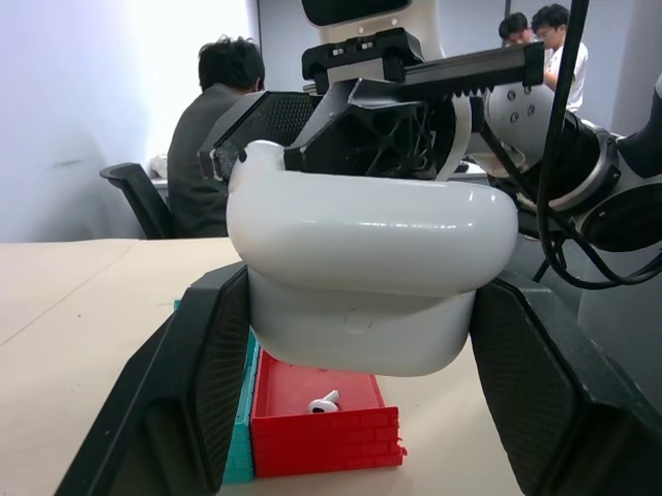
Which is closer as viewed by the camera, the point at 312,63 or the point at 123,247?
the point at 312,63

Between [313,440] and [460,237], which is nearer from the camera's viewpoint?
[460,237]

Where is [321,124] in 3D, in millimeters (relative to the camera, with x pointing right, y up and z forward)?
(-2, 29, 95)

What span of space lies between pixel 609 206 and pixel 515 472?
0.251m

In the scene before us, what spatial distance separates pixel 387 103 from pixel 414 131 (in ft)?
0.043

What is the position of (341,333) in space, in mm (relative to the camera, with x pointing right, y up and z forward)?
(3, -18, 88)

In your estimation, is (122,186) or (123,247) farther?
(122,186)

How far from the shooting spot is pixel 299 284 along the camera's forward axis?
81 mm

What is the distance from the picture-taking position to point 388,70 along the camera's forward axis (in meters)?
0.141

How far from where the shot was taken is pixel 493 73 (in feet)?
0.421

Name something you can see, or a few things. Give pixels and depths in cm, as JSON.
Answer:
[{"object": "red tray", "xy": [324, 426], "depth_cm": 20.6}]

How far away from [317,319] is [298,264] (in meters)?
0.018

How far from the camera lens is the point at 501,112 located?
23.6 cm

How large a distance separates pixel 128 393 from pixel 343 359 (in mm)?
45

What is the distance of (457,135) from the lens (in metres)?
0.168

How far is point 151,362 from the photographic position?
64 millimetres

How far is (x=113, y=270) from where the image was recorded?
540 millimetres

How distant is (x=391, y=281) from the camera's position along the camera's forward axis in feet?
0.253
